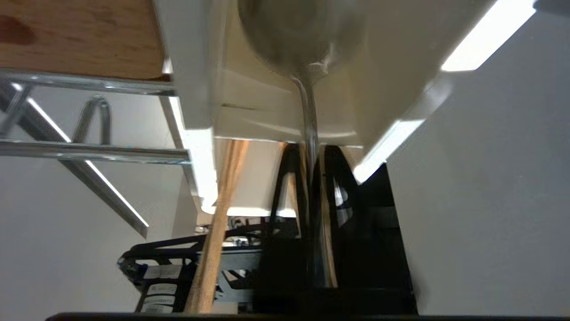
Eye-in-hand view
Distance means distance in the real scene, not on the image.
As the crow flies, the spot at (157, 272) to the spot at (156, 255) is 24 mm.
From the look of it, the spot at (153, 293) is 410 mm from the camera.
The spot at (157, 272) appears at a camera distance of 427 mm.
Looking through the camera, the spot at (156, 255) is about 432 mm away.
